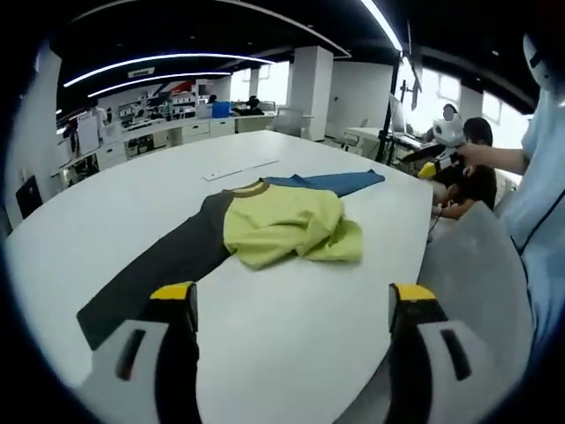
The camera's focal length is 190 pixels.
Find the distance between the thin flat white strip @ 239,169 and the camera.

Approximately 60.4 cm

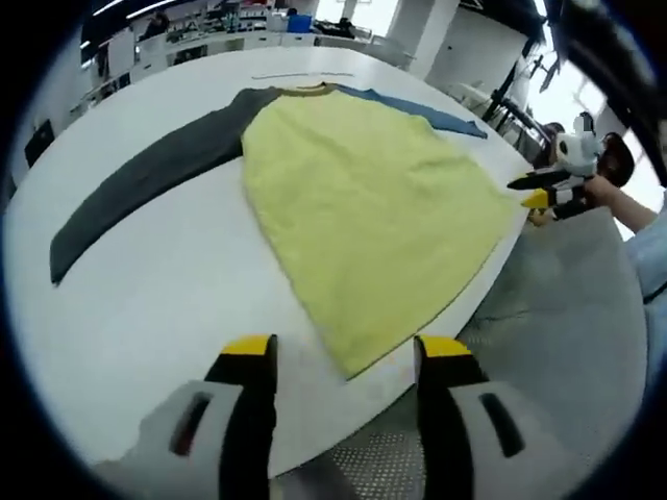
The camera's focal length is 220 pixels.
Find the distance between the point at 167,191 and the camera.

Approximately 16.8 cm

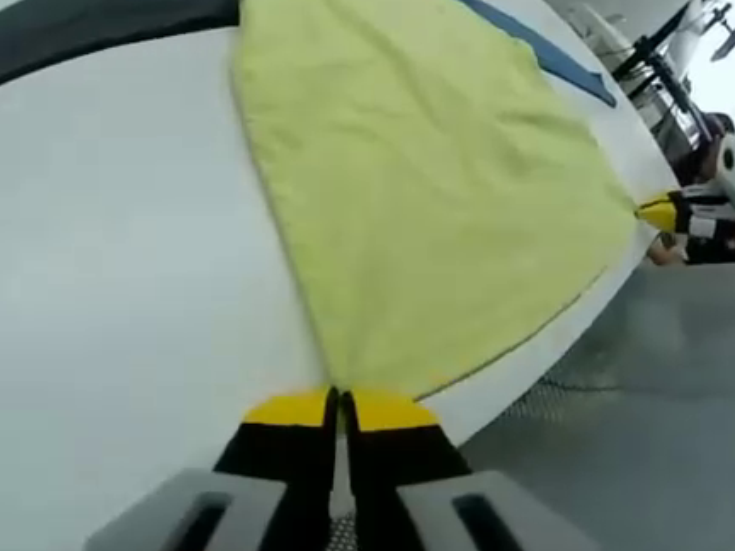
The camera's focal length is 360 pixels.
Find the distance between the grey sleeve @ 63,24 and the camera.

Approximately 12.2 cm

